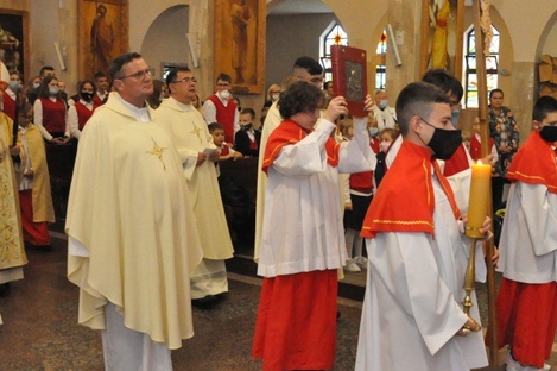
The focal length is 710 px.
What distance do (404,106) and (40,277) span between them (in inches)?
199

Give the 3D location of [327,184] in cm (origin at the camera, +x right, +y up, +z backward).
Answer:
(30, 0, -438)

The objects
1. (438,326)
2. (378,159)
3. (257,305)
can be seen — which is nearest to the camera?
(438,326)

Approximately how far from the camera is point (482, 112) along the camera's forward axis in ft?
12.7

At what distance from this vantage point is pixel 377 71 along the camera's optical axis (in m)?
16.3

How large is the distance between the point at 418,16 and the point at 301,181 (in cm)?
510

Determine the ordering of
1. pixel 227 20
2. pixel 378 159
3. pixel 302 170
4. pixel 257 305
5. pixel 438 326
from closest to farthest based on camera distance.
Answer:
pixel 438 326 → pixel 302 170 → pixel 257 305 → pixel 378 159 → pixel 227 20

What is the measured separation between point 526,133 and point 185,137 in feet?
30.6

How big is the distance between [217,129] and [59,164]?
304cm

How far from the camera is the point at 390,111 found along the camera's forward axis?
9863mm

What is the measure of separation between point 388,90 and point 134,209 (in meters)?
5.76

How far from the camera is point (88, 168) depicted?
13.5ft

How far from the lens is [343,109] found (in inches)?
145

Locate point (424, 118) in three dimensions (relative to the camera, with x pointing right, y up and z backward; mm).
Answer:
(573, 263, -2734)

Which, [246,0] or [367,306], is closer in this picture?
[367,306]

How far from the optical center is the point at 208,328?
5355mm

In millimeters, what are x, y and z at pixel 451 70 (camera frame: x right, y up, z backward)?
(2363, 1563, -9474)

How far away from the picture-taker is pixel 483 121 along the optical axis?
3.85m

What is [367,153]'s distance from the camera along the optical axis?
407cm

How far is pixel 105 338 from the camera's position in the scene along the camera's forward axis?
422 centimetres

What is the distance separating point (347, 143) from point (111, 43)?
1075cm

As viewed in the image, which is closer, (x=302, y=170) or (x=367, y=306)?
(x=367, y=306)

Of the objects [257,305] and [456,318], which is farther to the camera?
[257,305]
